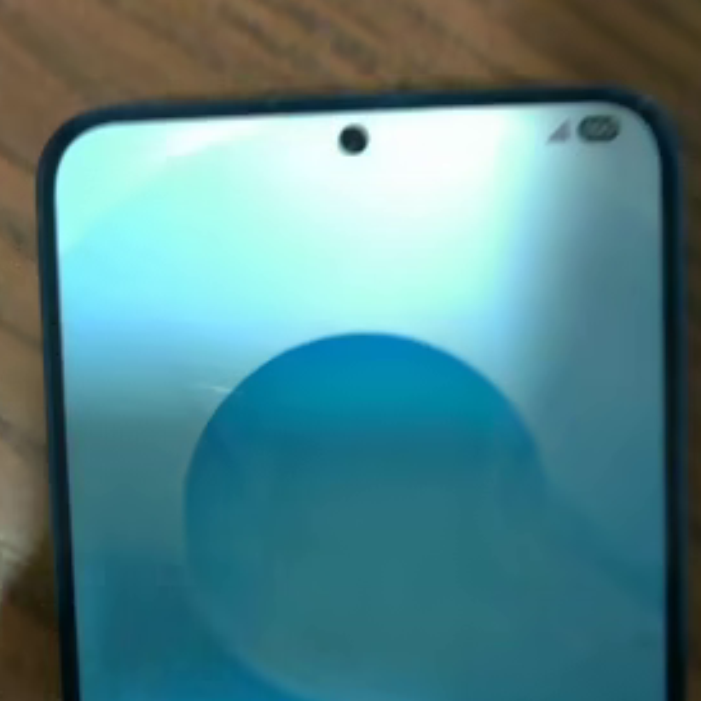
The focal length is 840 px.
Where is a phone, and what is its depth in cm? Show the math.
Position in the image: (362, 277)
Edge pixels: (54, 514), (681, 499)
Apparent span = √((681 − 54)² + (514 − 499)²) = 627 px
Actual span ≈ 7.5 cm
Depth = focal length × actual span ÷ apparent span = 840 × 7.5 ÷ 627 = 10.0 cm
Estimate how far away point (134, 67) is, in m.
0.10
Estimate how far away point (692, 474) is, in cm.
10.7
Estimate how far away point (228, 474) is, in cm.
9.8
